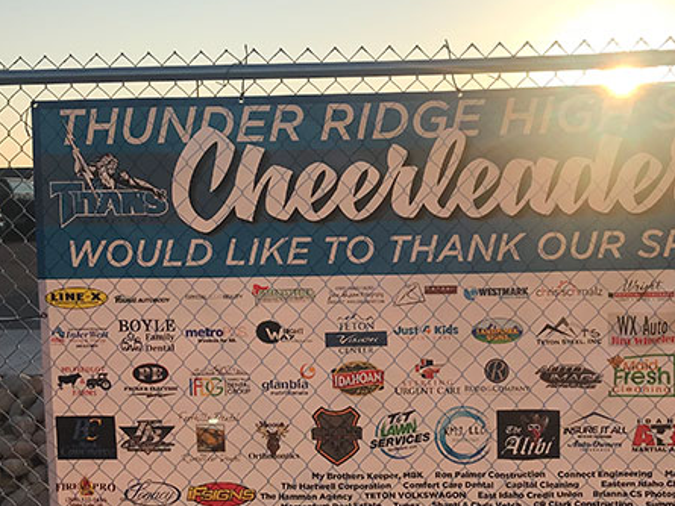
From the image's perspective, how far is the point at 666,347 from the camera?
133 inches

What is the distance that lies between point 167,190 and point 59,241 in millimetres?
438

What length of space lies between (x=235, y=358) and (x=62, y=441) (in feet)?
2.38

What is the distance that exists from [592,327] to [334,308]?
91 cm

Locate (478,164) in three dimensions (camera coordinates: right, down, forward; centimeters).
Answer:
(49, -31, 338)

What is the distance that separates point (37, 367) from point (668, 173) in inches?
202

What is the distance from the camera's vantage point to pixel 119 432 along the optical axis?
144 inches

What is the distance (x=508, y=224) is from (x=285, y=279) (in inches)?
32.0

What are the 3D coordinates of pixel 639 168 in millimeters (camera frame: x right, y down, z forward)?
(1040, -291, 3315)

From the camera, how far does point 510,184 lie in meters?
3.37

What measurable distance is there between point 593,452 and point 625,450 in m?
0.11

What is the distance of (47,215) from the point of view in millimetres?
3616

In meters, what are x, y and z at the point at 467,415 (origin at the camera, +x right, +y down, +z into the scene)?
(0.47, 0.58, 3.48)

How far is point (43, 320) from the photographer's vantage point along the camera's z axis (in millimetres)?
3687

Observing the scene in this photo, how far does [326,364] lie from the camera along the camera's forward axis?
3531 mm

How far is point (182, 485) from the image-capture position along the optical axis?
12.1 feet

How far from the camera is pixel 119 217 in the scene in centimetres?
359

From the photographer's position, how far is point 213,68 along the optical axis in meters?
3.32
